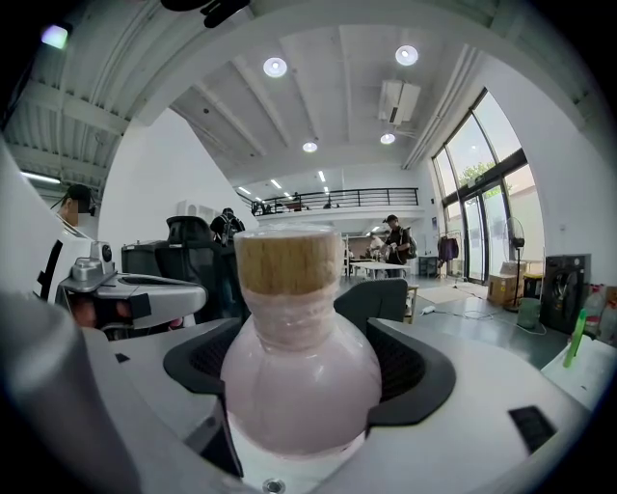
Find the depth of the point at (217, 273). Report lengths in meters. 0.683 m.
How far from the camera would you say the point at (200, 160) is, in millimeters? 2176 mm.
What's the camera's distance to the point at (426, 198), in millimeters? 3817 mm.
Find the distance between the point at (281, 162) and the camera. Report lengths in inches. 187.8 in.
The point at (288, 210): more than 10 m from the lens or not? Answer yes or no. No.
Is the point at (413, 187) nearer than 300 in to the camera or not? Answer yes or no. Yes.
